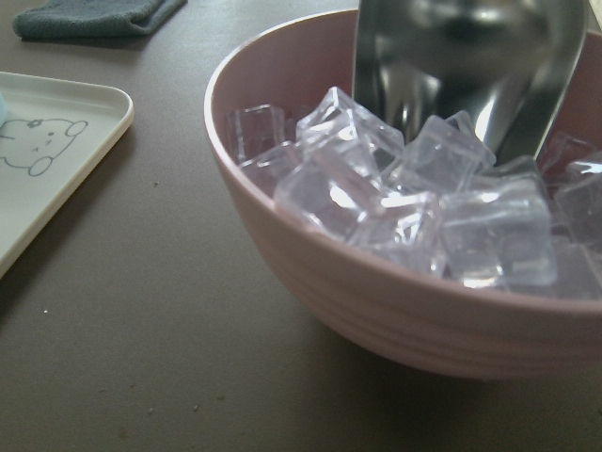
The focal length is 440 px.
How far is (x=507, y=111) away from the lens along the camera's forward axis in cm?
20.0

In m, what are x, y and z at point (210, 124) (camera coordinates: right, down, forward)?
(-0.029, -0.033, 0.137)

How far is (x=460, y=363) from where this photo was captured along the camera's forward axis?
0.121m

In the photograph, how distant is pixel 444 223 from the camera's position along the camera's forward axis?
15.1 centimetres

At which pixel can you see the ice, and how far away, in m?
[413, 198], 0.154 m

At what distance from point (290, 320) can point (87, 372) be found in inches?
3.72

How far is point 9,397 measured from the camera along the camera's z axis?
0.622 ft

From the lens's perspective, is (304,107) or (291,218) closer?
(291,218)

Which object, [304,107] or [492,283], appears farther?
[304,107]

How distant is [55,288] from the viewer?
22.6 cm

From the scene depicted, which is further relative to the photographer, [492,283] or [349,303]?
[492,283]

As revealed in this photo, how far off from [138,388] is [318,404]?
0.079 metres

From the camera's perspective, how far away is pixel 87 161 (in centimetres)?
27.5

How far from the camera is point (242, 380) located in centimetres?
19.4

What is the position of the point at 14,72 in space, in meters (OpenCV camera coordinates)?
(-0.240, -0.131, 0.364)

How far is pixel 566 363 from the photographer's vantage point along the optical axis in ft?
0.367

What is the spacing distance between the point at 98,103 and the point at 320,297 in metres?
0.277

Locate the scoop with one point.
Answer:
(469, 65)

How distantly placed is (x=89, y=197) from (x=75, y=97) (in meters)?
0.107
